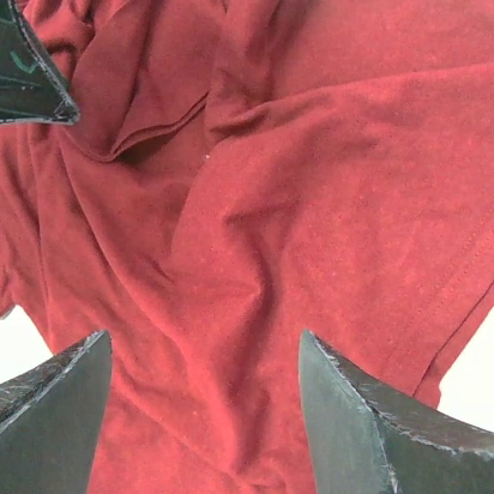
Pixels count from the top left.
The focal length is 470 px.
How far would my fingertips travel in a straight line to get to the cloth at pixel [330, 180] (metres)? A rough figure will do. Tell me briefly.
0.16 metres away.
